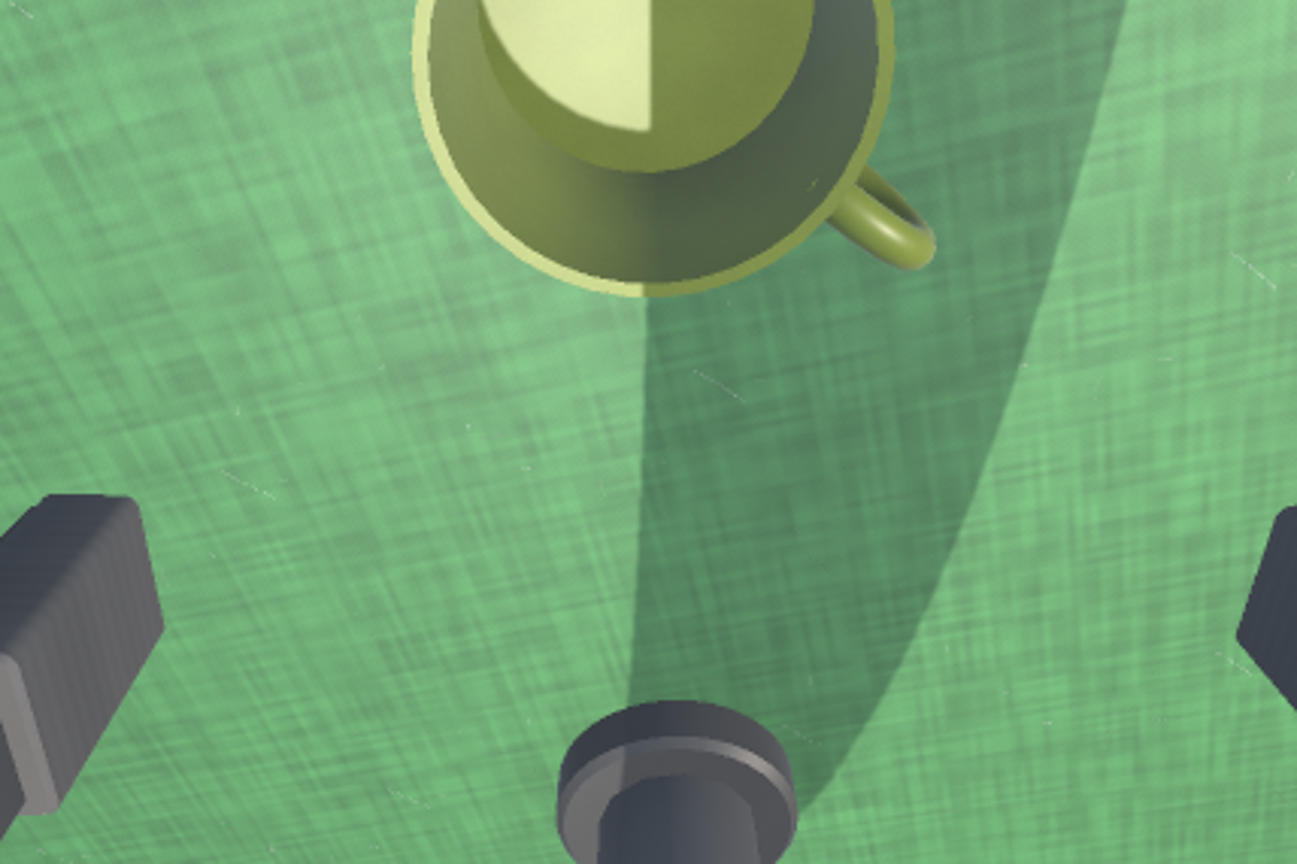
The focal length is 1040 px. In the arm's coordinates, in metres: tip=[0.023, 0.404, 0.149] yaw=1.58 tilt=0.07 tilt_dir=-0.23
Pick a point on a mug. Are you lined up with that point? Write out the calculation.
Mug: pixel (662, 56)
Spot straight below the gripper: (655, 89)
Gap right in the image ≈ 0.002 m
Gap up in the image ≈ 0.008 m
Image right, in the arm's axes = (cos(yaw), sin(yaw)) = (cos(1.58), sin(1.58)) = (-0.009, 1.000)
Image up, in the arm's axes = (-sin(yaw), cos(yaw)) = (-1.000, -0.009)
Move = gap right · image right + gap up · image up = 0.002 · (-0.009, 1.000) + 0.008 · (-1.000, -0.009) = (-0.008, 0.002) m
New position = tip + move = (0.023, 0.404) + (-0.008, 0.002) = (0.015, 0.406) m
Distance to move = √((-0.008)² + 0.002²) = 0.008 m
Lined up (within 0.02 m)? 0.008 < 0.02, so yes
